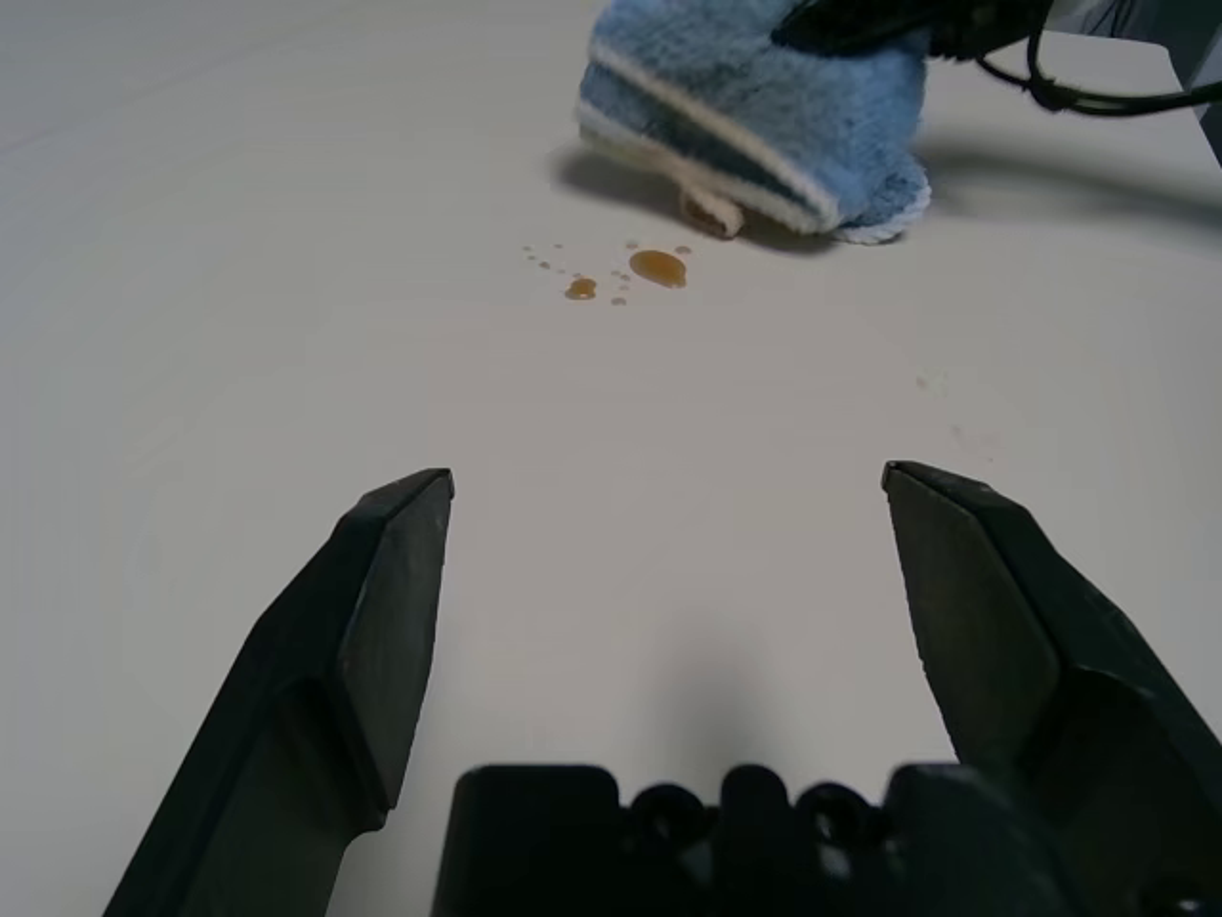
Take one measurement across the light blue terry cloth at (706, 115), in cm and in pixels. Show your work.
Actual size: about 15.7 cm
Edges: (577, 110), (917, 125)
Apparent size = sqrt((917 - 577)^2 + (125 - 110)^2) = 340 px
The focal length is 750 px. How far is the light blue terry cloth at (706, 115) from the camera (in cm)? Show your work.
Distance from the camera = focal length * actual size / apparent size = 750 * 15.7 / 340 = 34.6 cm
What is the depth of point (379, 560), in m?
0.096
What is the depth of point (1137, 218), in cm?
39.8
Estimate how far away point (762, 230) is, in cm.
36.8
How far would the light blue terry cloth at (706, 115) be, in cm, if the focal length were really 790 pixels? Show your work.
Distance from the camera = focal length * actual size / apparent size = 790 * 15.7 / 340 = 36.5 cm
